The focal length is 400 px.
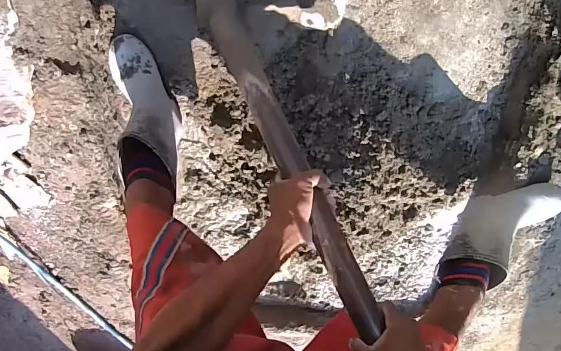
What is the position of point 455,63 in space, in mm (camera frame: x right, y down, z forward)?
(403, -263, 848)

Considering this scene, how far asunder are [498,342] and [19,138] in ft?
6.45

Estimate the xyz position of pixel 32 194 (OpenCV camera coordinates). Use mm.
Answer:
(-603, 43, 838)

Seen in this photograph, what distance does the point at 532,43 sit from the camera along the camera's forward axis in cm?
74.3

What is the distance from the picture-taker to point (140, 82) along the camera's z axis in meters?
0.78

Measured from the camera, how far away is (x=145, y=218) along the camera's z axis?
0.62m

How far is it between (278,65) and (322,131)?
0.17m

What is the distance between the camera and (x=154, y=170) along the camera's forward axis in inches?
26.95

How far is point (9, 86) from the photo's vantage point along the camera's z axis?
682 mm

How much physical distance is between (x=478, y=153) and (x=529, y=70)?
26.9 centimetres

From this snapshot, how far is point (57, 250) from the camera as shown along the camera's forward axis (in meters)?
0.98

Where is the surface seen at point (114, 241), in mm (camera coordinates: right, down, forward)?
(-412, 159, 925)

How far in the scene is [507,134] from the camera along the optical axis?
861 millimetres

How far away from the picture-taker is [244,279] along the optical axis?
0.41 m

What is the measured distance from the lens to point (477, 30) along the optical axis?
0.79m
